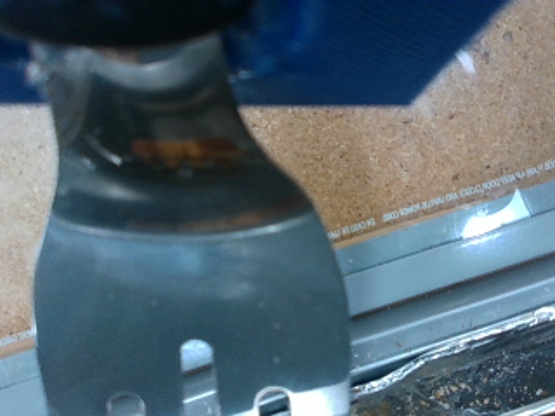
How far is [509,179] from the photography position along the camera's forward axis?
249 mm

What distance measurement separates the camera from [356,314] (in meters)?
0.178

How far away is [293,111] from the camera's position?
236 millimetres

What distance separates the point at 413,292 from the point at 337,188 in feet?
0.255

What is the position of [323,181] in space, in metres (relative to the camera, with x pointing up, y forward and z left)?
(0.011, 0.243, -0.017)

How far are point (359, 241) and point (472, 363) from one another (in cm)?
5.4

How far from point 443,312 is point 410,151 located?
0.093 m

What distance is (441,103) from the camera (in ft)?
0.787

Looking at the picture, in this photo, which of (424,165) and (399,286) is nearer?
(399,286)

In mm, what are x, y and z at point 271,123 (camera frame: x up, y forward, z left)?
(37, 236, 6)

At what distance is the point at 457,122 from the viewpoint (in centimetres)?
24.2

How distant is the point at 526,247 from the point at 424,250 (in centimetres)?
3.4

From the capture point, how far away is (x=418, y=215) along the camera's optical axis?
0.249 m

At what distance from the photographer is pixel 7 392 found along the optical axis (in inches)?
7.12

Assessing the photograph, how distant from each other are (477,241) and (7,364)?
16.6 centimetres

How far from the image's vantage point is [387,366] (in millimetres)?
168

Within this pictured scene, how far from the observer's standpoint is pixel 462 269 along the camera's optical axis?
180 millimetres

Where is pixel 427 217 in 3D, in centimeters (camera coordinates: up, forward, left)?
(-0.4, 18.2, -4.9)

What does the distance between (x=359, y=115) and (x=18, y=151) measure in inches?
5.91

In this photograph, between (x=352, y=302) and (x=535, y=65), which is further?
(x=535, y=65)
